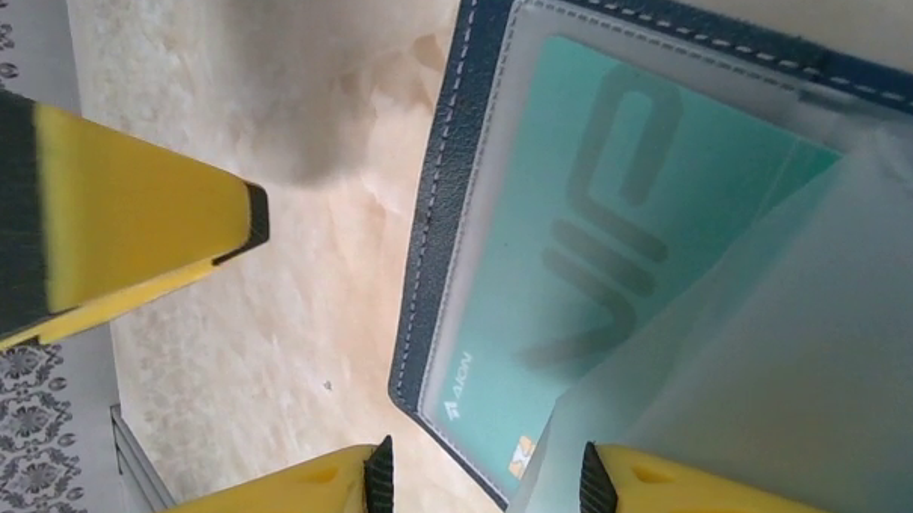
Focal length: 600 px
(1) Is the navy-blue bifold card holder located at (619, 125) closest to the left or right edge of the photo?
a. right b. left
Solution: a
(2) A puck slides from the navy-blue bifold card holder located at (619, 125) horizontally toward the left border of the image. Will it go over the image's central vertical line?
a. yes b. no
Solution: a
